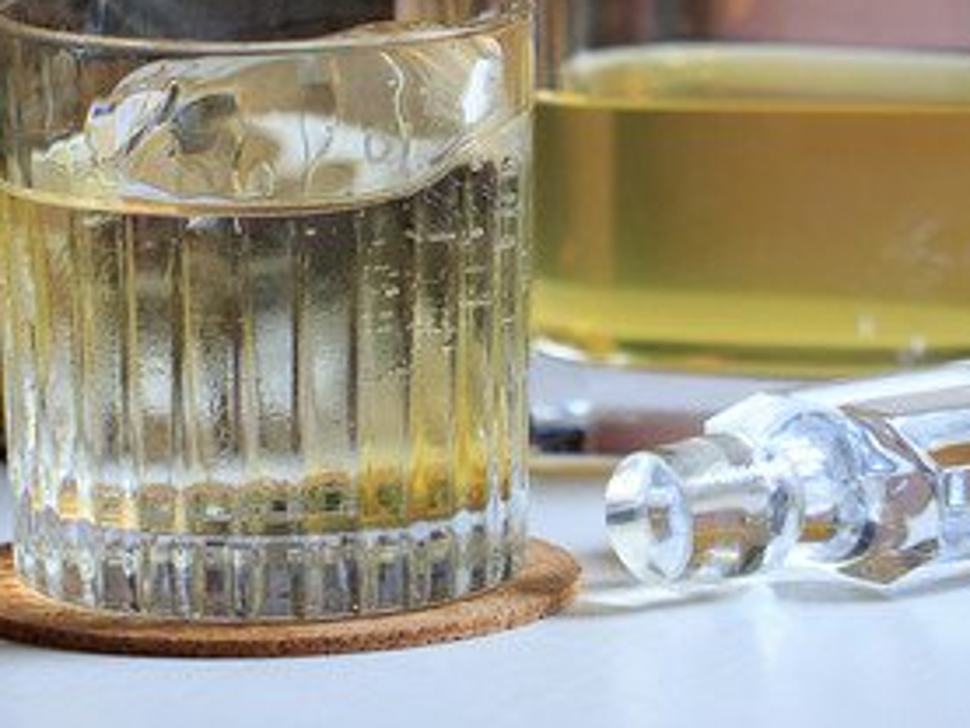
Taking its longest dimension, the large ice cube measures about 7.2 cm.
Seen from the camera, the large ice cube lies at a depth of 71.1 cm.
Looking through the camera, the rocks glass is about 71.4 cm away.
